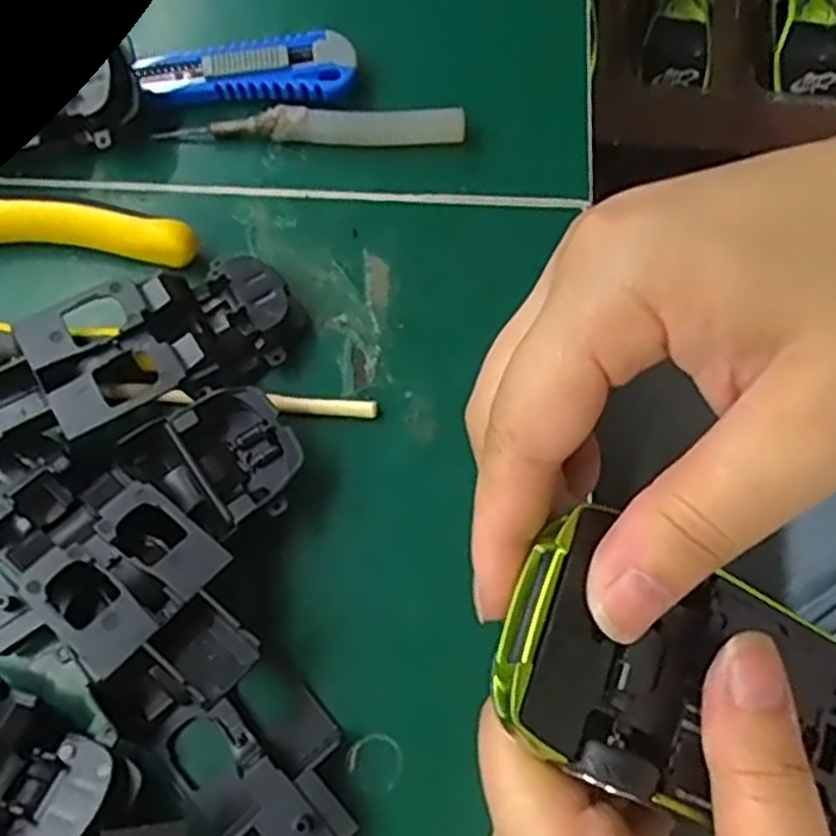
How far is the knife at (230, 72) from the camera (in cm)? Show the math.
Edges: (138, 86), (358, 63)
Real size across the view ~ 7.9 cm
Size in pixels = sqrt((358 - 138)**2 + (86 - 63)**2) = 221 px
Focal length ~ 820 px
Distance = focal length * real size / size in pixels = 820 * 7.9 / 221 = 29.3 cm
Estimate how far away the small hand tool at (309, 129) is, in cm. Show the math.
Edges: (154, 135), (465, 139)
Real size across the view ~ 10.9 cm
Size in pixels = sqrt((465 - 154)**2 + (139 - 135)**2) = 311 px
Distance = focal length * real size / size in pixels = 820 * 10.9 / 311 = 28.7 cm
